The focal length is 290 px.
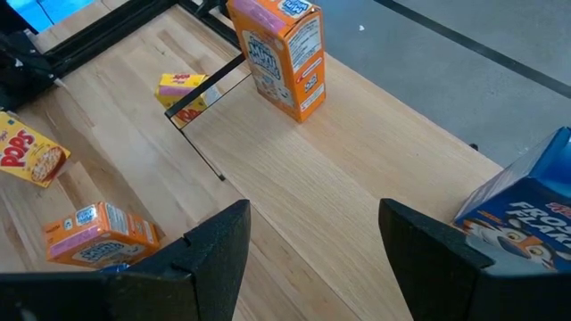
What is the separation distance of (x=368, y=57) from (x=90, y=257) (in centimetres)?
167.2

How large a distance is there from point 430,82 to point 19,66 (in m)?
1.646

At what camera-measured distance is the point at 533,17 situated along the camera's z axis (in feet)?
5.519

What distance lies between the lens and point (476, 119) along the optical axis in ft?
4.689

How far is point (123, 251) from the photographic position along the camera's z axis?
0.377 metres

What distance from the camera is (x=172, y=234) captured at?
437 millimetres

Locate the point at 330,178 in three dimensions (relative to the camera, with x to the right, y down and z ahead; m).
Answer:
(0.040, 0.018, 0.292)

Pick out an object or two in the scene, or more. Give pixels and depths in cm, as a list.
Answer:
- blue cereal box (526, 214): 17.1 cm

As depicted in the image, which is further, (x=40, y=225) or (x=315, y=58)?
(x=40, y=225)

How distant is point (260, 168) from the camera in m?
0.306

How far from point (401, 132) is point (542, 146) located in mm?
145

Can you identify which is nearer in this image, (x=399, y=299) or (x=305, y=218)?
(x=399, y=299)

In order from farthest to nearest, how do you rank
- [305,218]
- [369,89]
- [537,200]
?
[369,89] → [305,218] → [537,200]

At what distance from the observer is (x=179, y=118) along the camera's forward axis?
45.0 centimetres

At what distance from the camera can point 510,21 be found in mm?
1688

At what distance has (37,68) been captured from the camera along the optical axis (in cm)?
57.8

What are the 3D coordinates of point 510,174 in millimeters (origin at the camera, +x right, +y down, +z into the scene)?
(138, 8, 180)

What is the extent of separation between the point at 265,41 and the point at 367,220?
0.183 meters
